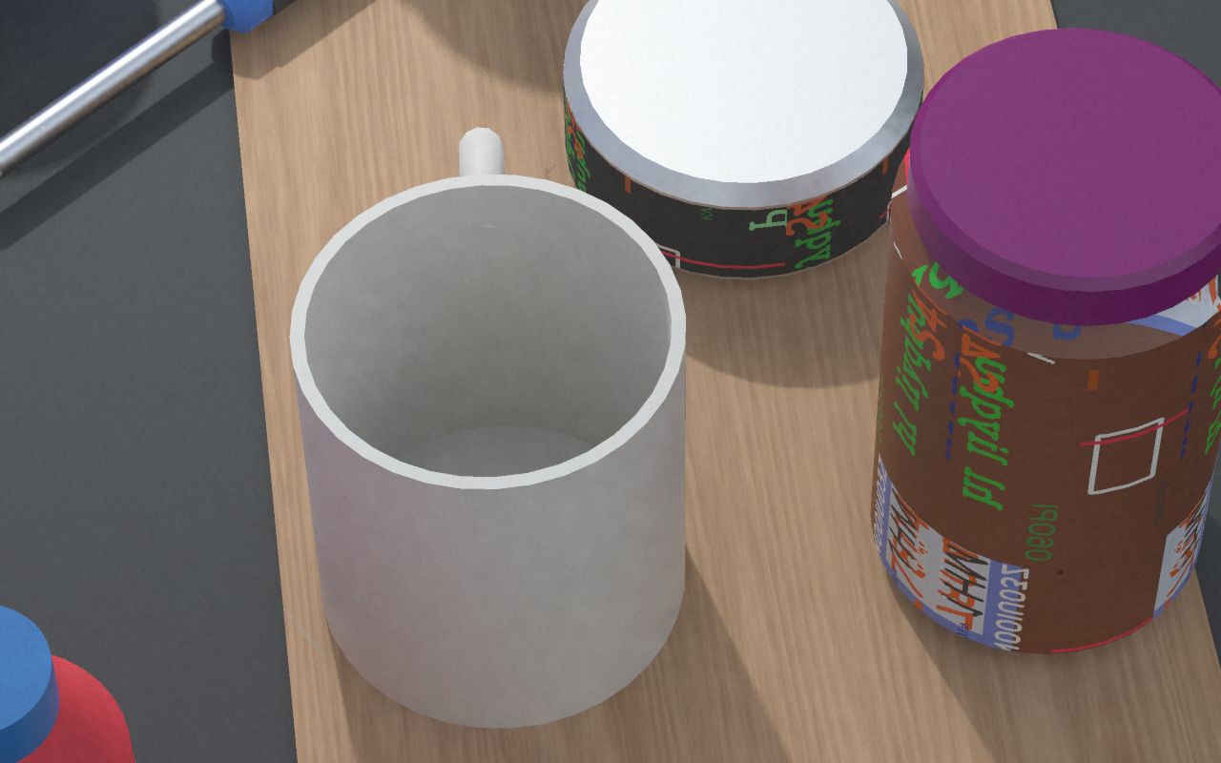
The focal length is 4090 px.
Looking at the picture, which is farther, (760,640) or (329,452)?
(760,640)

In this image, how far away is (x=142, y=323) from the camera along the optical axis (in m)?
0.964

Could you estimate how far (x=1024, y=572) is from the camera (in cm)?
87.1

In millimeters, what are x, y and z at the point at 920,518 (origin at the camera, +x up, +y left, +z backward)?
(-29, -67, -877)

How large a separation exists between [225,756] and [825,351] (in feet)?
0.564

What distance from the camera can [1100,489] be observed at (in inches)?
33.32

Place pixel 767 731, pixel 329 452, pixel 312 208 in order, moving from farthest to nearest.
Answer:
pixel 312 208 > pixel 767 731 > pixel 329 452

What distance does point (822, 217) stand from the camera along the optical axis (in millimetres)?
949

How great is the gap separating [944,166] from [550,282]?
0.371 feet

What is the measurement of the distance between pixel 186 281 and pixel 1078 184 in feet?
0.828

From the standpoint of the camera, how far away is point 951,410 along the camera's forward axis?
0.839m

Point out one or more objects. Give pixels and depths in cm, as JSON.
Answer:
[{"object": "jar", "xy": [1052, 341], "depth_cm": 80.9}]

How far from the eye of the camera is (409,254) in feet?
2.882

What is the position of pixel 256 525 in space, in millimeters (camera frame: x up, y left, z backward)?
(-33, 80, -929)

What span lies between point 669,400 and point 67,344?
0.614ft

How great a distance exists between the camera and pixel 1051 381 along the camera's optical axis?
0.816 meters

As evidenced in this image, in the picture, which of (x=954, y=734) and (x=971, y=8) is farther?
(x=971, y=8)

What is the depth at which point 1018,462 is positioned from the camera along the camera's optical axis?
2.757 feet
